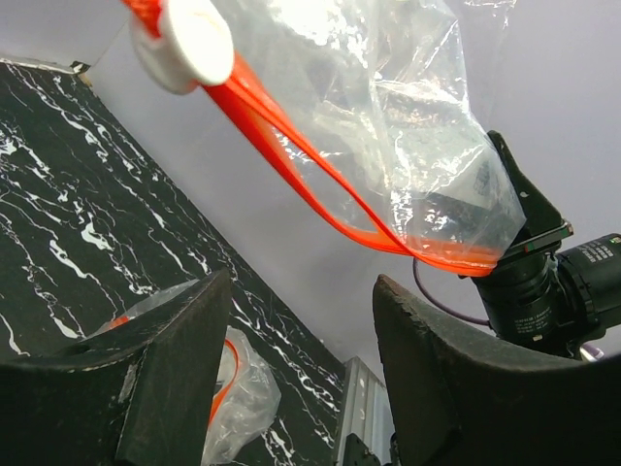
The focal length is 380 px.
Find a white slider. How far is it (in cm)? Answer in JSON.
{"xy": [184, 39], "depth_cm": 8.6}
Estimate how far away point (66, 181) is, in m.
0.466
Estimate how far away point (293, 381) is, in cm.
55.6
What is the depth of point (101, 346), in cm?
7.9
